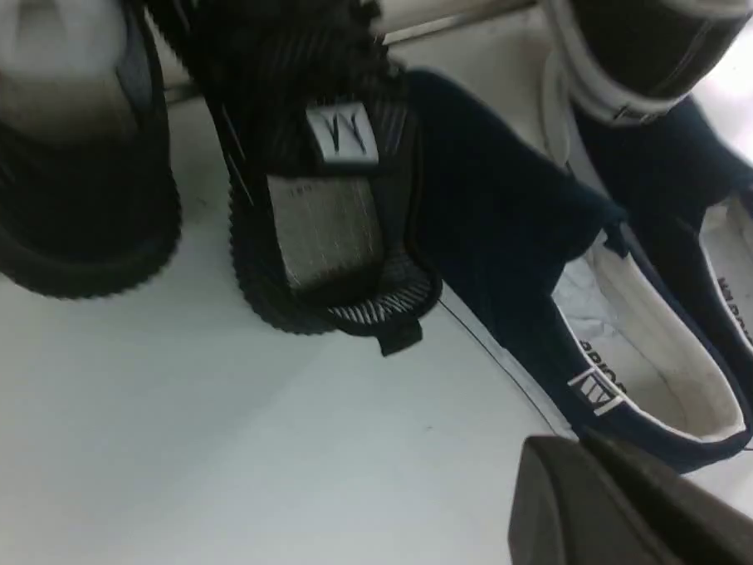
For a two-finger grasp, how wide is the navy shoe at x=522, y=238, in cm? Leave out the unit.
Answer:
8.0
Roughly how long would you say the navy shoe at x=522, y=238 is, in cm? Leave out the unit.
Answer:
25.5
